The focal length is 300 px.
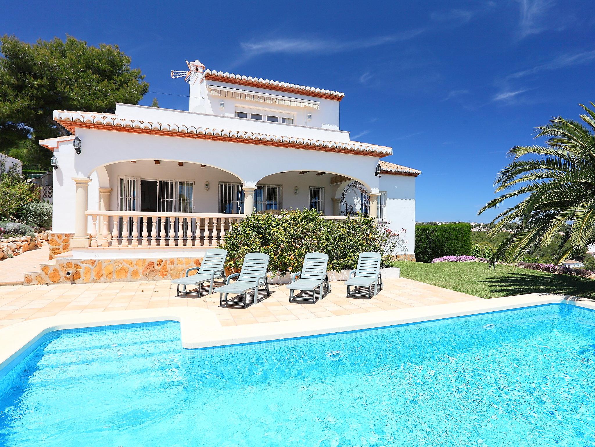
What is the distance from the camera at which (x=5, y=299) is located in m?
7.93

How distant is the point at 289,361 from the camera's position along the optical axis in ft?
18.0

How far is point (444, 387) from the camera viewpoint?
481 cm

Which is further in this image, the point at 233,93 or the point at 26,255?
the point at 233,93

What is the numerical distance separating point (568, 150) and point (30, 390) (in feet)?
46.3

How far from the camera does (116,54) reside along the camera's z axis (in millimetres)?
27609

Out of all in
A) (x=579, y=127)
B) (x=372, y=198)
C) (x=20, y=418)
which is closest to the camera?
(x=20, y=418)

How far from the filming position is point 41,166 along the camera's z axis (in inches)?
1139

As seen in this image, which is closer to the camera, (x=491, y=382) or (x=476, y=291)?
(x=491, y=382)

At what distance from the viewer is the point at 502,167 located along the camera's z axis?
33.1ft

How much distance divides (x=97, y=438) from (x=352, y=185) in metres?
15.8

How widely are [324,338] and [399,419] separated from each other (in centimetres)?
231

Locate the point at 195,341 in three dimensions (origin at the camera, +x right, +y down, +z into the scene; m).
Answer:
(-1.88, 2.16, 5.54)

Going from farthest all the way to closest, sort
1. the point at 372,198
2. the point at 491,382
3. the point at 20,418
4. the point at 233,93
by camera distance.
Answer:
the point at 233,93 > the point at 372,198 > the point at 491,382 > the point at 20,418

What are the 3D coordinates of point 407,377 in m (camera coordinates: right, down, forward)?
(1.85, 2.60, 5.10)

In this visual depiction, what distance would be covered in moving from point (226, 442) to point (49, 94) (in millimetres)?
31307

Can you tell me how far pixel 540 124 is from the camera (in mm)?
9703

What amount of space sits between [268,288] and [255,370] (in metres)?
4.48

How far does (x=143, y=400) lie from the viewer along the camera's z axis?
4.41 m

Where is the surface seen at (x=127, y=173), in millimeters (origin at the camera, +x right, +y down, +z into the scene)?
(-7888, -2332, 14047)

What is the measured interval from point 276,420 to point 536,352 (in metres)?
5.49

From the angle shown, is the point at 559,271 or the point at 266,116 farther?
the point at 266,116

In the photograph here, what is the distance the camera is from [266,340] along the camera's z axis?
5820 mm
